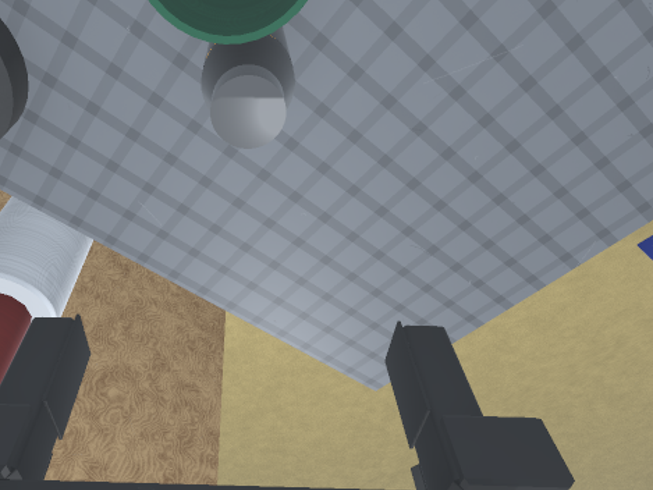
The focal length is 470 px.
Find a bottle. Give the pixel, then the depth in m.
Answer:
(248, 89), 0.177 m

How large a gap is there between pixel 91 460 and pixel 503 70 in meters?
0.554

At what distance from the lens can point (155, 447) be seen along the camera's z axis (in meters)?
0.574

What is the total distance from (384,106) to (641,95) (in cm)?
15.1

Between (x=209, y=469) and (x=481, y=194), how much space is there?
20.06 inches

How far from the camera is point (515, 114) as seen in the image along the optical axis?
319 mm

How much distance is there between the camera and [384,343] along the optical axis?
0.441 meters

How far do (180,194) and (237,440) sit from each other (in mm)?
2181

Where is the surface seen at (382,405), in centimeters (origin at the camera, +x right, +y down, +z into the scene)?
(22.9, 72.1, 215.5)

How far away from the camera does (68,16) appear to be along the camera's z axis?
23.7 centimetres

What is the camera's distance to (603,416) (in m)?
2.375

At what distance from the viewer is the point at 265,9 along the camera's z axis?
0.201 m

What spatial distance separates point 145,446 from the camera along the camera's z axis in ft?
1.853

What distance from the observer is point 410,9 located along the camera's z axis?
0.884 feet

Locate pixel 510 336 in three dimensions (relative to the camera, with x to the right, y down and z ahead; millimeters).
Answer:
(674, 352, 1944)
